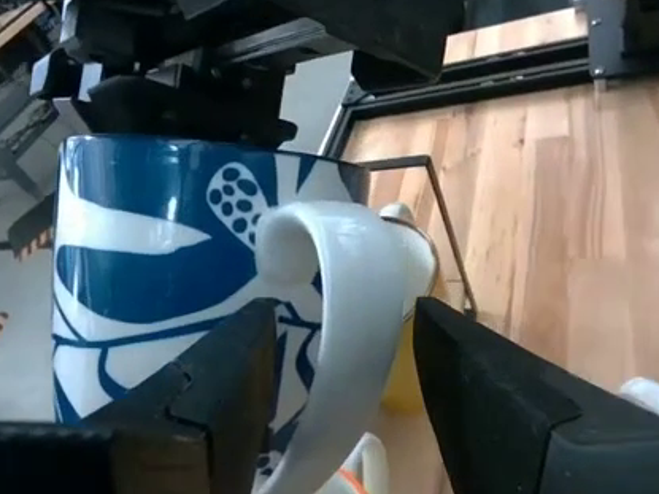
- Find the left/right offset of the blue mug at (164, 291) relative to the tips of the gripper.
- That's 3.8 cm left.
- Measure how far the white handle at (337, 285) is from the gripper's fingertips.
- roughly 1.9 cm
